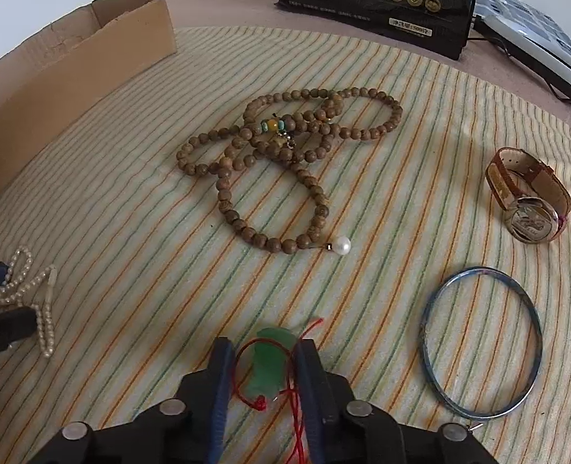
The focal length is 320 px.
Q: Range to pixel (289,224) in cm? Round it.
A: 15
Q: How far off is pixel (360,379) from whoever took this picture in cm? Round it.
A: 11
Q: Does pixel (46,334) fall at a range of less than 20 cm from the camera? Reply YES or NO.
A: YES.
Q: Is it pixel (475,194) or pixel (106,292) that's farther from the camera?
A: pixel (475,194)
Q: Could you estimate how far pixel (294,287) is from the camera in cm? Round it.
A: 13
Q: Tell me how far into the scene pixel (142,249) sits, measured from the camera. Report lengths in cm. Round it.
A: 14
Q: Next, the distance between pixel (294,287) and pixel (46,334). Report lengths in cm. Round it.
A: 12
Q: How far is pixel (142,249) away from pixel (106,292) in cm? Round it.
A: 3
